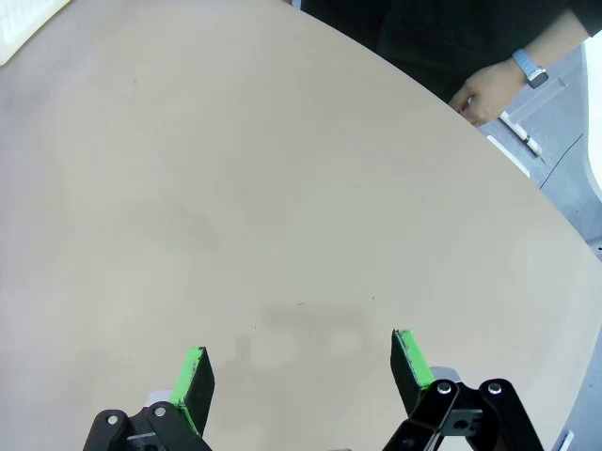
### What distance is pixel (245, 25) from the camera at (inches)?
12 inches or so.

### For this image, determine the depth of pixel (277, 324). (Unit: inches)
Maybe 10 inches.

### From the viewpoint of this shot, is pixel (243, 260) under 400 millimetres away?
Yes

